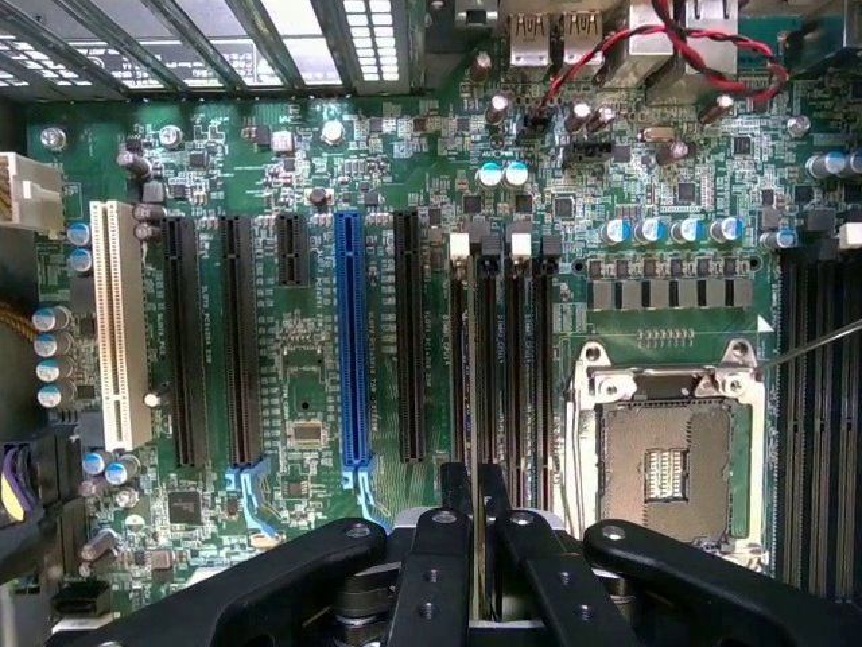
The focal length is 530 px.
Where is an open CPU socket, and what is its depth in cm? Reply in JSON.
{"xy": [667, 464], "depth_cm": 20.1}
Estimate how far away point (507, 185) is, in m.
0.19
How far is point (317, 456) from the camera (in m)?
0.20
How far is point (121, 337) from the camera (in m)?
0.18
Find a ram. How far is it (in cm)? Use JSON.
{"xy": [473, 405], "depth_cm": 19.3}
